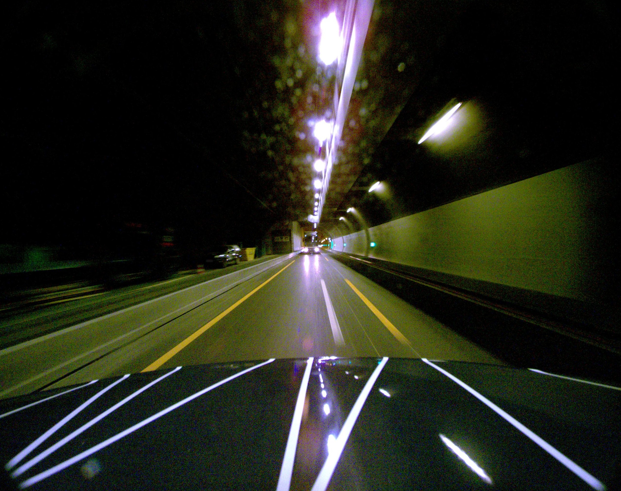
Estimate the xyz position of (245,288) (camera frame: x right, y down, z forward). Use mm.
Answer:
(-2623, 1749, 8900)

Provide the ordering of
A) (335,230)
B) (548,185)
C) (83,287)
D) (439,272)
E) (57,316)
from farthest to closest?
(335,230), (439,272), (83,287), (57,316), (548,185)

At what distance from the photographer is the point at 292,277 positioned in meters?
11.4

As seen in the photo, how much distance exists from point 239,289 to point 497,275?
904 centimetres

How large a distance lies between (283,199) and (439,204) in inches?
913

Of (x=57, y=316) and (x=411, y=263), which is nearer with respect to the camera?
(x=57, y=316)

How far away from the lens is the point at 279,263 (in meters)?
19.7

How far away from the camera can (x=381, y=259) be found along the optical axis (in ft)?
60.7

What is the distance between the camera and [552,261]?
5458 mm

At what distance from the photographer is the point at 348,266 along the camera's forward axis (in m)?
15.8

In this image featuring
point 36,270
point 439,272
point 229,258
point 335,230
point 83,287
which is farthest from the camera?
point 335,230

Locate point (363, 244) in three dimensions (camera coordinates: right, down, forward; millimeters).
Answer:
(6347, -113, 26810)

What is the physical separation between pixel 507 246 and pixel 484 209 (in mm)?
1461

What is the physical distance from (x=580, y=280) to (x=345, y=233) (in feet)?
115

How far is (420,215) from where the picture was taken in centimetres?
1179

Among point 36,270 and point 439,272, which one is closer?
point 36,270

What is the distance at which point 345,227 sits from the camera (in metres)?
35.8

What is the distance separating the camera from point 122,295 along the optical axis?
849 centimetres

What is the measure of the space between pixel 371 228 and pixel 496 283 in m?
15.2

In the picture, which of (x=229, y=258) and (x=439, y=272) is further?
(x=229, y=258)

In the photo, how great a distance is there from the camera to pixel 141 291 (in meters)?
9.13

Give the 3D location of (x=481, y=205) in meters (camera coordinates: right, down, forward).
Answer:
(5.89, -1.37, 7.57)

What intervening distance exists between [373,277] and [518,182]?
6.19m
